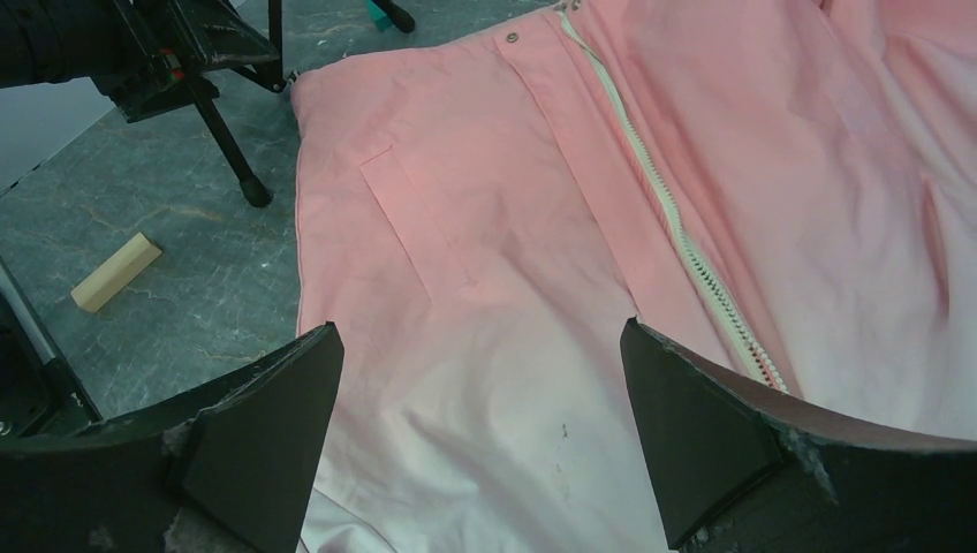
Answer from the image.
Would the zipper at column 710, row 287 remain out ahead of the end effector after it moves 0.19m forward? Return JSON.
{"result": false}
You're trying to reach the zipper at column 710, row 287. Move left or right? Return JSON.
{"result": "right"}
